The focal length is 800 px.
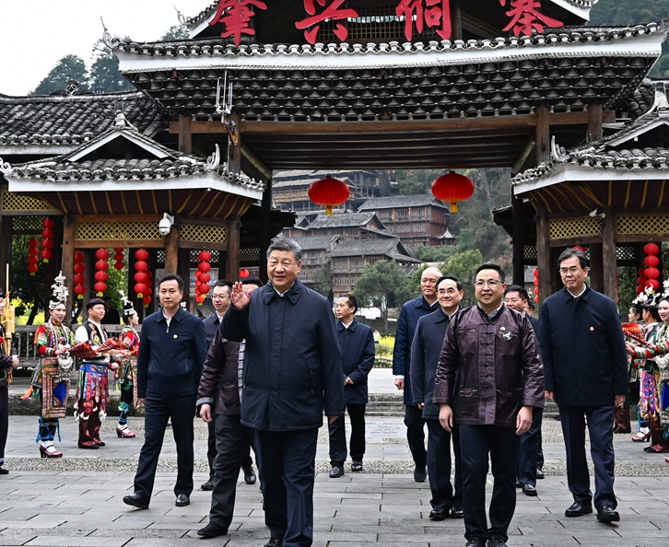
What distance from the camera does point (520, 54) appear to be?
1346cm

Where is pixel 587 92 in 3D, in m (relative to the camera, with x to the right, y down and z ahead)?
(4.34, -3.11, 13.86)

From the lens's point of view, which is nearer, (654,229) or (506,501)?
(506,501)

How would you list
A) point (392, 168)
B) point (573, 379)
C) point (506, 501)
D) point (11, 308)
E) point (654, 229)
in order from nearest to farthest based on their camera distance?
point (506, 501) → point (573, 379) → point (11, 308) → point (654, 229) → point (392, 168)

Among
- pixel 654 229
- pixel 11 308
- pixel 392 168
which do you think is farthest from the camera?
pixel 392 168

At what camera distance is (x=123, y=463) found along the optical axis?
8.24m

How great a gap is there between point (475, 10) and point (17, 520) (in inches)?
527

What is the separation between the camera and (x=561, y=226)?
13950 millimetres

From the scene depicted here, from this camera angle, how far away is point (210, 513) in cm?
520

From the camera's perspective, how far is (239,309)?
4.77m

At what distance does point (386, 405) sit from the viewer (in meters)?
15.2

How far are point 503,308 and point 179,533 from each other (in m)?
2.55

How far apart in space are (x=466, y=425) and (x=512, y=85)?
10.2 metres

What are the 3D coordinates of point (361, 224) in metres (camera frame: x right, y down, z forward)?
(1.89, -3.44, 55.87)

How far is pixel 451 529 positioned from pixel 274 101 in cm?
1016

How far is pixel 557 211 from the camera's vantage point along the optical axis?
547 inches

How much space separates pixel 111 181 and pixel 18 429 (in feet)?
13.6

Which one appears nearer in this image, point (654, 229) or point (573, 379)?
point (573, 379)

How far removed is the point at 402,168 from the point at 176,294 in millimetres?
12228

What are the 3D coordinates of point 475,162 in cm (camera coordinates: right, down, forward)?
(303, -240, 1735)

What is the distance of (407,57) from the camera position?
13.7 metres

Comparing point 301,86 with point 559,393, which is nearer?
point 559,393

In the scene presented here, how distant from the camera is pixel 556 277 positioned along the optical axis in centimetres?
1515
